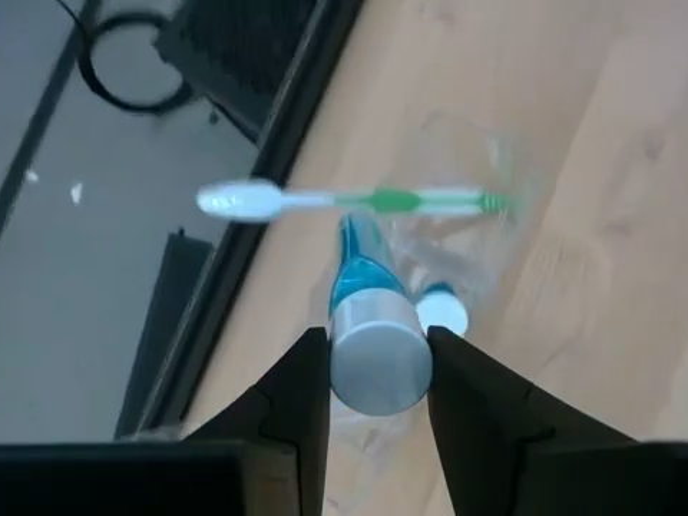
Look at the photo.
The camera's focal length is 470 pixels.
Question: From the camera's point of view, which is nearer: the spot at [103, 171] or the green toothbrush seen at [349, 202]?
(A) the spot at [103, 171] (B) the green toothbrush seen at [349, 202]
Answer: B

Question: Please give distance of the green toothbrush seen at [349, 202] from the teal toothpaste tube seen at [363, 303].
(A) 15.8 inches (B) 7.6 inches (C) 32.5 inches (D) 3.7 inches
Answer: D

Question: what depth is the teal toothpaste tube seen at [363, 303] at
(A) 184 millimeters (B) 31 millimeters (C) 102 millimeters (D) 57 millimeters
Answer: C

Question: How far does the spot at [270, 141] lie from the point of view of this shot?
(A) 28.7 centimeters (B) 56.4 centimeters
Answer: A

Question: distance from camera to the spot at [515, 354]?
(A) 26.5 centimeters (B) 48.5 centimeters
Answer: A

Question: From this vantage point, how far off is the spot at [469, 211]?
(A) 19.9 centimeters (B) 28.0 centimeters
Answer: B

